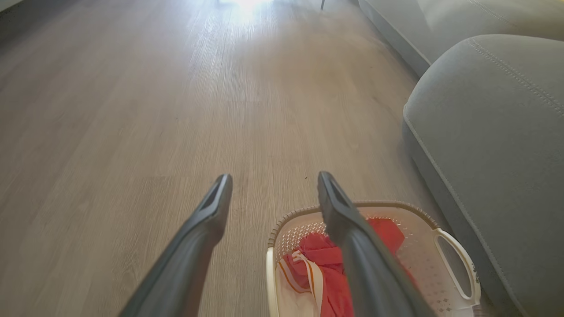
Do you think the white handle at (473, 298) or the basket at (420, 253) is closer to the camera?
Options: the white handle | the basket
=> the white handle
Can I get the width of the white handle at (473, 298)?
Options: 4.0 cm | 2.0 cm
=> 4.0 cm
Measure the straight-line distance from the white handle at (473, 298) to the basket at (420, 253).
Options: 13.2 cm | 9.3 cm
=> 9.3 cm
